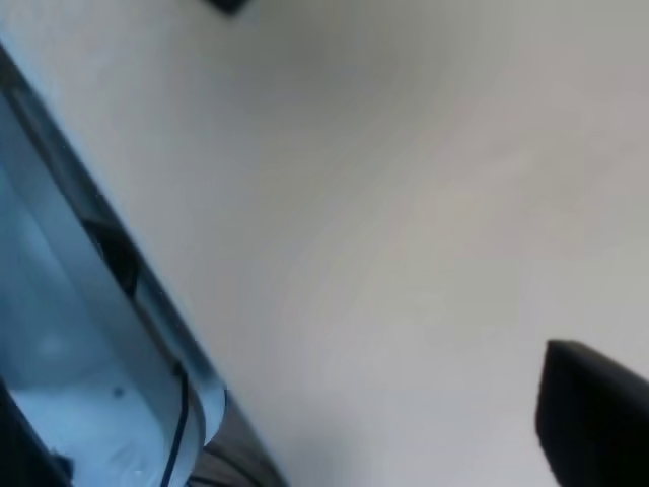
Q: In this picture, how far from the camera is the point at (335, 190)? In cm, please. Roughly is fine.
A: The camera is 38 cm from the point at (335, 190).
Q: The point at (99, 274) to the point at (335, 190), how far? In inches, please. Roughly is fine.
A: roughly 6 in
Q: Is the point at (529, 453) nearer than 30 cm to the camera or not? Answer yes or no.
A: no
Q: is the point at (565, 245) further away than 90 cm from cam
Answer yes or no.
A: no
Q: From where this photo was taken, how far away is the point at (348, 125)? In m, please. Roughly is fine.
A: I'd say 0.38 m.
